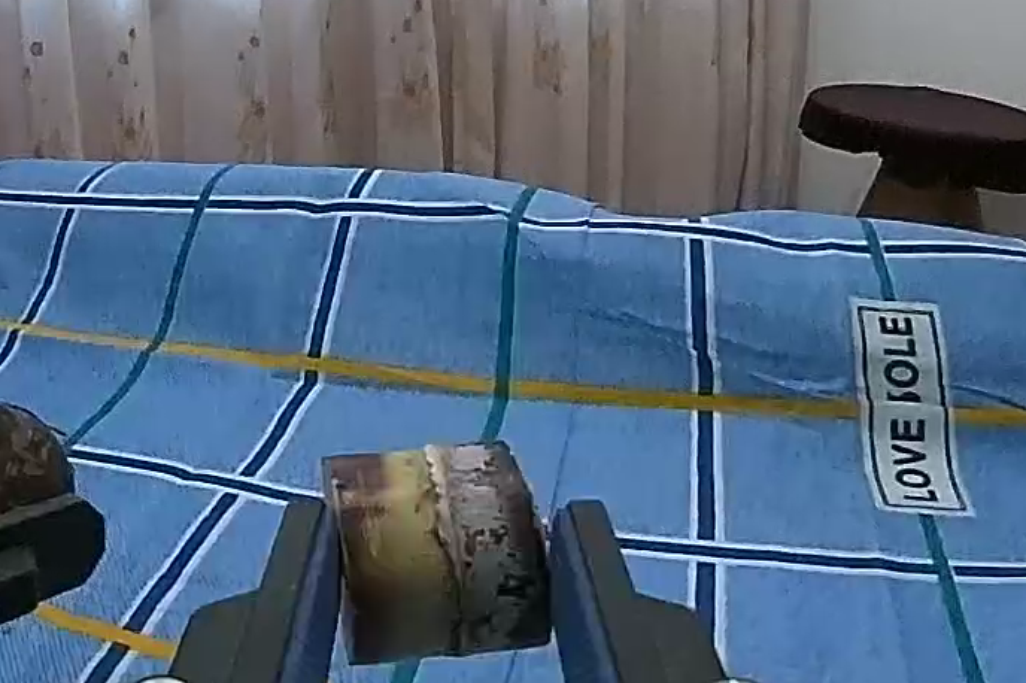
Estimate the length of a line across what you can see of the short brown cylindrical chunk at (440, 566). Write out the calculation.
Actual size ≈ 3.0 cm
Opposite edges: (426, 446), (451, 656)
Size in the image = √((451 − 426)² + (656 − 446)²) = 211 px
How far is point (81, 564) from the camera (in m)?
0.163
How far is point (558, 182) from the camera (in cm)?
181.3
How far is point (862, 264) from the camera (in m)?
0.337
